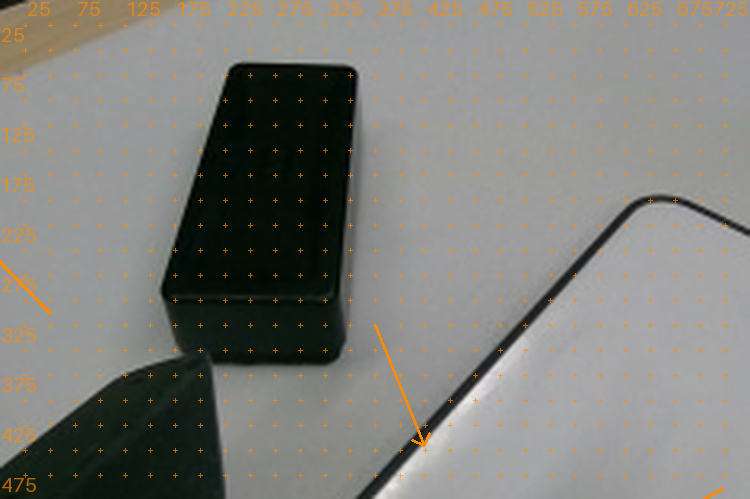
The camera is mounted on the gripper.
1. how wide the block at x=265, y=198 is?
About 5 cm
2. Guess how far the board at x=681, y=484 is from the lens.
About 19 cm
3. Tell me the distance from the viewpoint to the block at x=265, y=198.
About 21 cm
